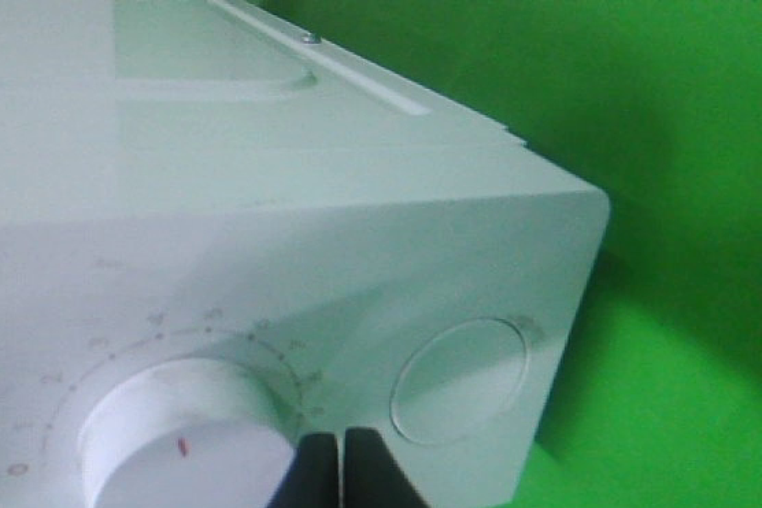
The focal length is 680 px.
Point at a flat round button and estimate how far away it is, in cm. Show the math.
Position in the image: (461, 382)
Opposite edges: (395, 427), (521, 335)
Apparent size = √((521 − 395)² + (427 − 335)²) = 156 px
Physical size ≈ 3.3 cm
Distance = focal length × physical size ÷ apparent size = 680 × 3.3 ÷ 156 = 14.4 cm
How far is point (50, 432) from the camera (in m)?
0.117
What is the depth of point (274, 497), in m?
0.093
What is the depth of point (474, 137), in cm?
16.7
